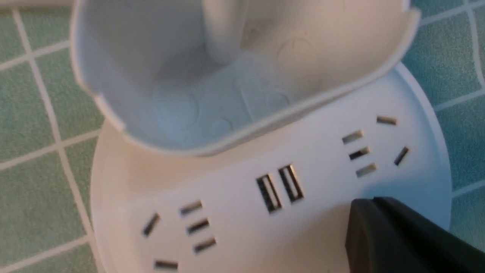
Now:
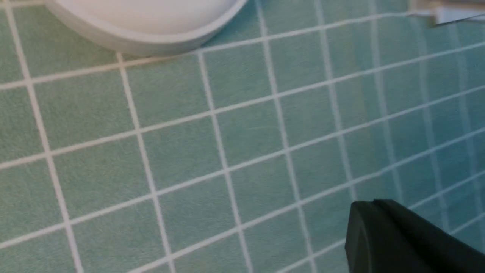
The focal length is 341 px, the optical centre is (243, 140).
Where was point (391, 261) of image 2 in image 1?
on the gripper
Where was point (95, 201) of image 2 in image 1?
out of view
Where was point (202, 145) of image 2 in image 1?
out of view
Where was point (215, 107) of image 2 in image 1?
out of view
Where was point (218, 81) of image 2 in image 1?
out of view
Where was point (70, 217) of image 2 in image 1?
out of view
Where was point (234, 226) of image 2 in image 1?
out of view
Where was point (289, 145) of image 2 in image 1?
out of view
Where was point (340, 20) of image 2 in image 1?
out of view
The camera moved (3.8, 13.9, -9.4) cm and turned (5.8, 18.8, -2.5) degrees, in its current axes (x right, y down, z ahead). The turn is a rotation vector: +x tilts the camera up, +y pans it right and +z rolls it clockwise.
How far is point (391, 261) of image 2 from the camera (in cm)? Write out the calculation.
Match in image 1: it moves with the camera, so can't triangulate
Estimated depth: about 8.6 cm
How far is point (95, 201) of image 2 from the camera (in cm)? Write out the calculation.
Match in image 1: out of view, so can't triangulate
Estimated depth: about 18.9 cm
